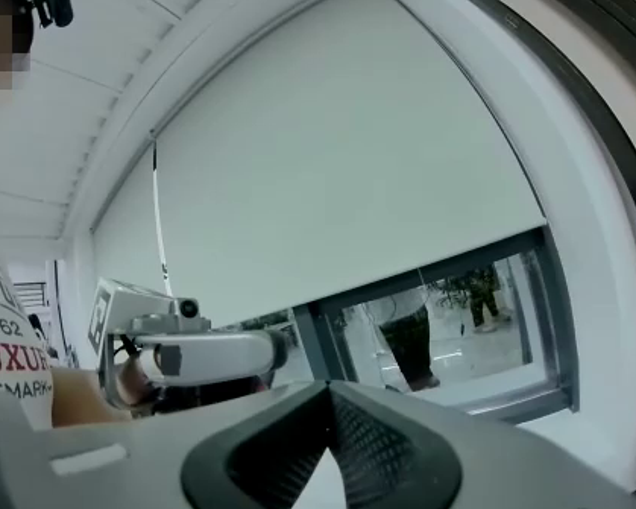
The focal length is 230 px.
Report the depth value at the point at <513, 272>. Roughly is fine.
27 in
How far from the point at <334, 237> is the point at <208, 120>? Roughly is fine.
40 in
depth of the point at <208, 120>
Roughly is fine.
45 in
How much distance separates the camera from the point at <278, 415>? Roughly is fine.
3 in
